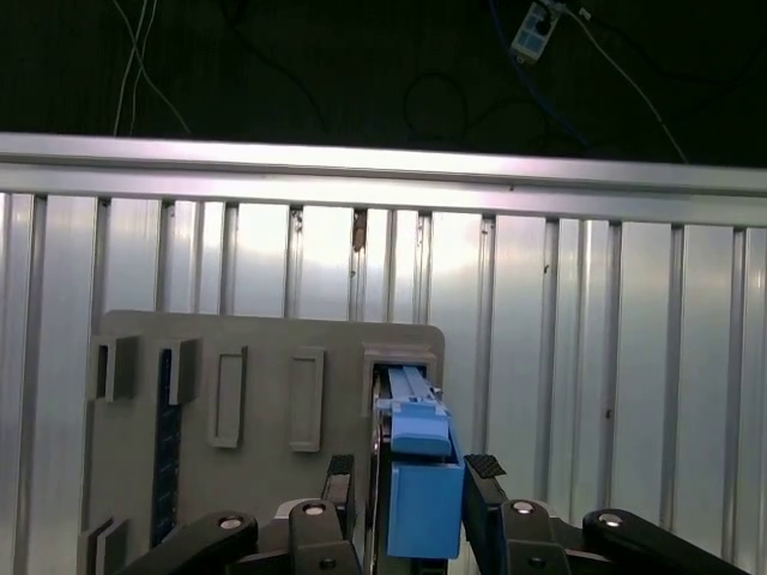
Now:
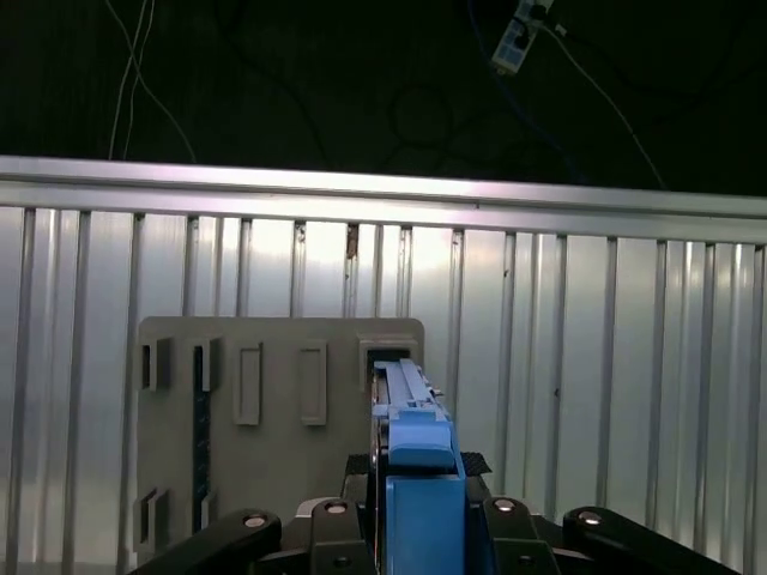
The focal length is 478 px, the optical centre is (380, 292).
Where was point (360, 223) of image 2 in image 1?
[368, 208]
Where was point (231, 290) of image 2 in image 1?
[214, 289]
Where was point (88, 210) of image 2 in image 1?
[43, 194]
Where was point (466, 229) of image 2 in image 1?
[498, 215]
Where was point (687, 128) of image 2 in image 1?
[723, 117]
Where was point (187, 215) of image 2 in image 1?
[161, 199]
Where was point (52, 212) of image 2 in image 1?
[2, 197]
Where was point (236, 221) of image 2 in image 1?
[220, 206]
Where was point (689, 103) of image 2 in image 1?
[725, 90]
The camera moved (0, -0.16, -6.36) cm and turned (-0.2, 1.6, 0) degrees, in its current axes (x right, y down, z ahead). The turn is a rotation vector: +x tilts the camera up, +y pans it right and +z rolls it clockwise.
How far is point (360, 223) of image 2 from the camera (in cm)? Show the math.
Match in image 1: (368, 208)
Lens distortion: small
Without the rotation = (368, 208) rotated by (0.2, -1.6, 0) degrees = (355, 206)
Shift in y = 206 - 223 = -17 px
Pixels from centre = 206 - 292 = -86 px
Depth = (focal length · move down - pixels from centre · move ahead) / shift = (478 · (-0.16) - (-86) · (-6.36)) / (-17) = (-76.48 - 546.96) / (-17) = -623.44 / (-17) = 36.7 cm
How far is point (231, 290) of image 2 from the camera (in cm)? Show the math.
Match in image 1: (214, 289)
Lens distortion: small
Without the rotation = (214, 289) rotated by (0.2, -1.6, 0) degrees = (199, 287)
Shift in x = 199 - 231 = -32 px
Pixels from centre = 199 - 380 = -181 px
Depth = (focal length · move right - pixels from centre · move ahead) / shift = (478 · 0 - (-181) · (-6.36)) / (-32) = (0 - 1151.16) / (-32) = -1151.16 / (-32) = 36.0 cm
